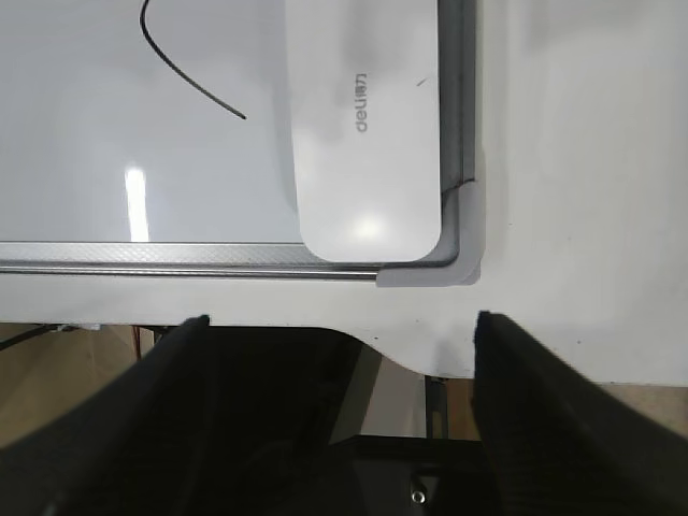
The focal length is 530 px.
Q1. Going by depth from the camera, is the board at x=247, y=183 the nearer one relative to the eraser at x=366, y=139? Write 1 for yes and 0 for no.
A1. 0

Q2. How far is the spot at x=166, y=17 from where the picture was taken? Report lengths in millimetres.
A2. Around 248 mm

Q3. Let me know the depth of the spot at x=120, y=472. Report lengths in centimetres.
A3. Around 7.3 cm

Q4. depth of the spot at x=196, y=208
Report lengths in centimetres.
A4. Around 26.0 cm

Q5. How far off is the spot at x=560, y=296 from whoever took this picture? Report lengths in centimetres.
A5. Around 24.5 cm

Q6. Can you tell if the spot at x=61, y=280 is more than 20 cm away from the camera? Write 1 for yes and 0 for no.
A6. 1

